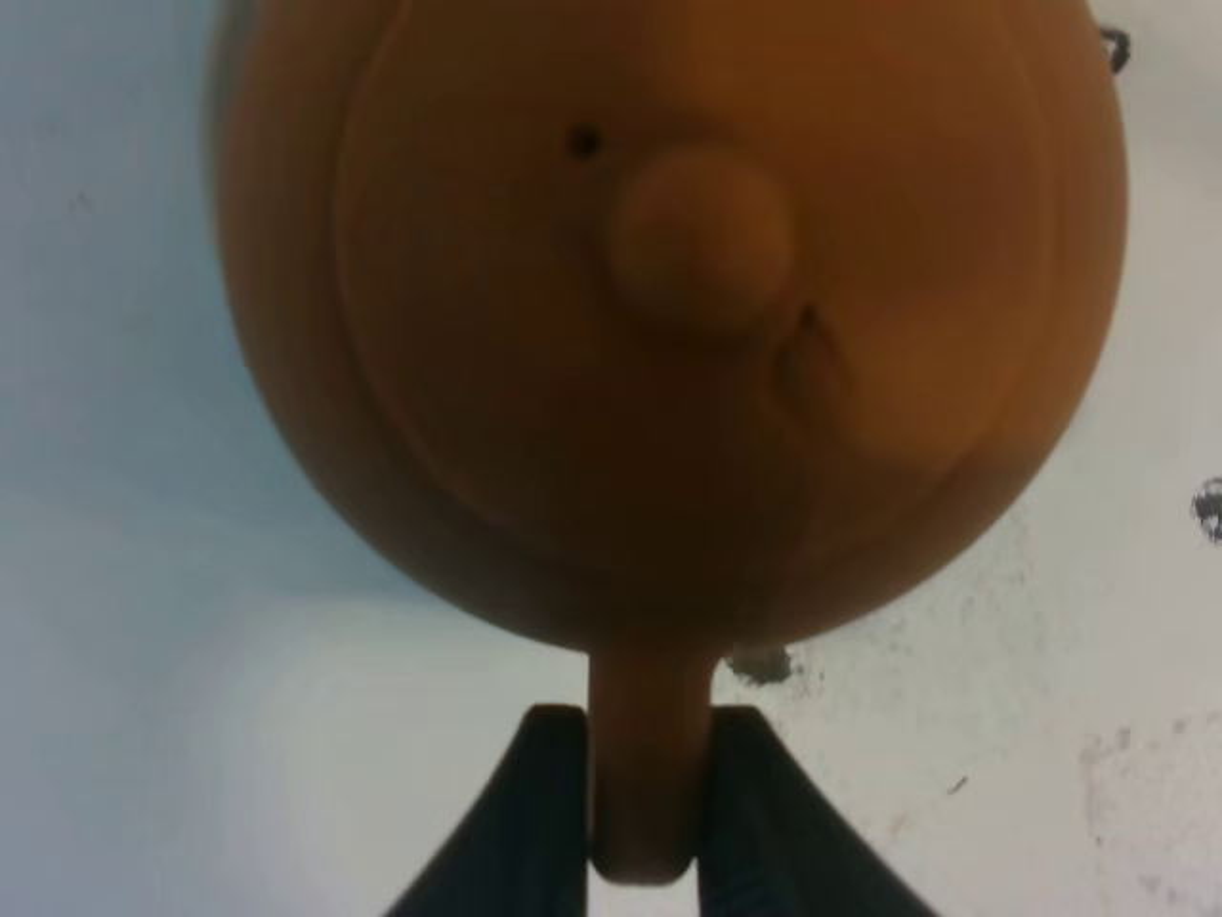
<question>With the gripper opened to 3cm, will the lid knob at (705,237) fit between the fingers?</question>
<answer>yes</answer>
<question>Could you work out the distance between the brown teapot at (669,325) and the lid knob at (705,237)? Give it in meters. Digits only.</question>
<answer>0.008</answer>
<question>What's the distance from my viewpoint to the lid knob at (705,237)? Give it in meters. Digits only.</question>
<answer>0.094</answer>
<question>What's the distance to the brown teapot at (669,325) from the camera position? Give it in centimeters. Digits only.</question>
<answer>9.6</answer>
